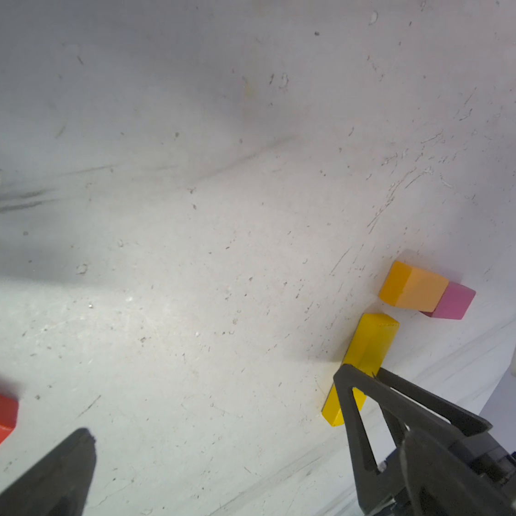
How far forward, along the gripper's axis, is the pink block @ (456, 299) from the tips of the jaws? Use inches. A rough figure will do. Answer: 7
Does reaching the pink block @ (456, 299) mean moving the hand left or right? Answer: right
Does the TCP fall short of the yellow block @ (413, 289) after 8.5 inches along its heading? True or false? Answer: False
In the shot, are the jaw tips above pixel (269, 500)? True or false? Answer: True
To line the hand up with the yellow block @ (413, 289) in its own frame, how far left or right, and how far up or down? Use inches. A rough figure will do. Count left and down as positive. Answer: -5, 1
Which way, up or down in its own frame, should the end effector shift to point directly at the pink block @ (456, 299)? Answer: down
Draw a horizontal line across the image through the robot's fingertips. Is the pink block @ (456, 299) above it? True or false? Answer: True
